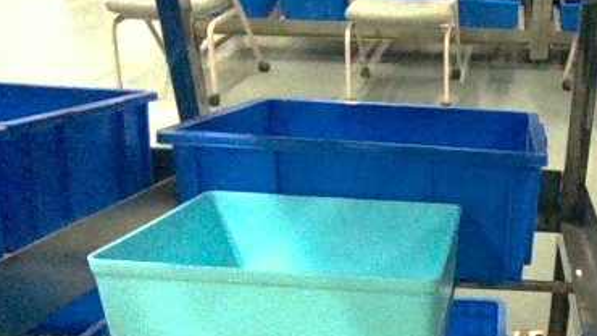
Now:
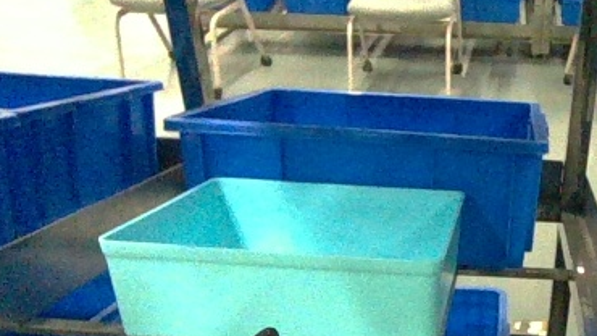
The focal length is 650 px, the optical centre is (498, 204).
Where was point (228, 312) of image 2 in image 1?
[219, 332]
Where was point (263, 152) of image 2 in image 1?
[258, 165]
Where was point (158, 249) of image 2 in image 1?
[149, 267]
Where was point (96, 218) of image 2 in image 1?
[87, 233]
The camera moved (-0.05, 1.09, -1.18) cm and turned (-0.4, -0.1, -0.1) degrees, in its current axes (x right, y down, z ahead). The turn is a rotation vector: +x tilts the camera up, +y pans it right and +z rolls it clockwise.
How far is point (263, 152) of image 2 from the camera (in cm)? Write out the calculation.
Match in image 1: (258, 165)
Lens distortion: small
Without the rotation = (258, 165) rotated by (0.4, 0.1, 0.1) degrees = (259, 160)
Parallax in y = 160 − 152 = 8 px, too small to triangulate
Depth by eye ≈ 82.2 cm
